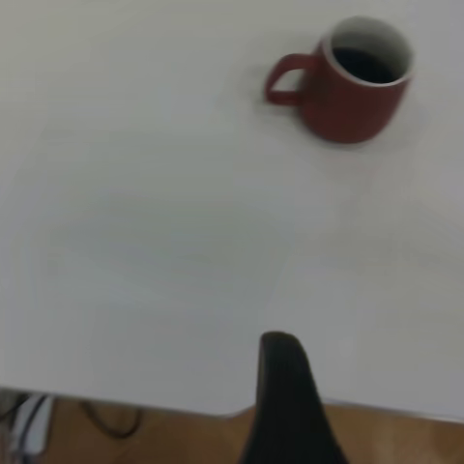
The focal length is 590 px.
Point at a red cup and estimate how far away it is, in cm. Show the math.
Location: (352, 86)
Endpoints: (313, 52), (396, 110)
Span in the image = √((396 - 313)² + (110 - 52)²) = 101 px
Physical span ≈ 8.9 cm
Depth = focal length · physical span / span in the image = 590 · 8.9 / 101 = 52.0 cm
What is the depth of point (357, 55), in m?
0.543
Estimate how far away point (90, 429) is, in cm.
134.2
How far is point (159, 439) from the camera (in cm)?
134.0
